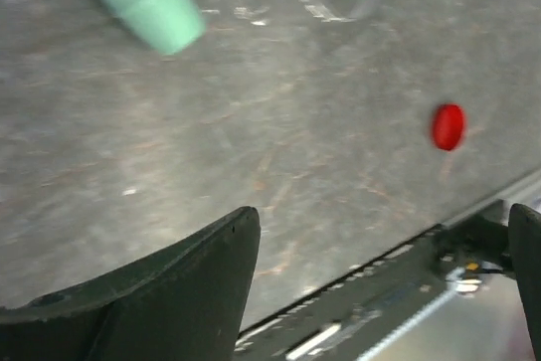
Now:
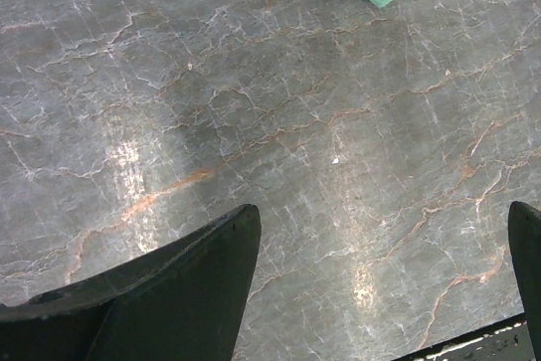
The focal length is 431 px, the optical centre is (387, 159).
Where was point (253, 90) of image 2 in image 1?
[29, 135]
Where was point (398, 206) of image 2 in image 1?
[196, 223]
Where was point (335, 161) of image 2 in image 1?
[129, 192]
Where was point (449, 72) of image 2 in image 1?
[237, 103]
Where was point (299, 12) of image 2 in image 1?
[78, 56]
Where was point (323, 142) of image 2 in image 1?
[115, 177]
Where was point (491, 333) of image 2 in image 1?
[288, 313]
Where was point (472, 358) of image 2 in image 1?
[272, 336]
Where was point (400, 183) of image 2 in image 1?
[196, 203]
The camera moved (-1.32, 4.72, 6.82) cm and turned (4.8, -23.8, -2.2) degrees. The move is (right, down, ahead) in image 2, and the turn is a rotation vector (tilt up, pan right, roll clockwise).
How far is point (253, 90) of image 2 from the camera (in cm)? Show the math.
Same point in image 1: (29, 135)
Lens distortion: too large to triangulate
Estimated depth ~ 26.6 cm
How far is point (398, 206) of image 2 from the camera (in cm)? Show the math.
Same point in image 1: (196, 223)
Lens distortion: small
Corrected for the turn = (196, 223) rotated by (-4.8, 23.8, 2.2) degrees = (382, 250)
Disparity in y = 250 - 206 = 44 px
Pixels from centre = 250 - 159 = 91 px
Depth = (focal length * move down - pixels from centre * move ahead) / disparity = (431 * 4.72 - 91 * 6.82) / 44 = (2034.32 - 620.62) / 44 = 1413.7 / 44 = 32.1 cm
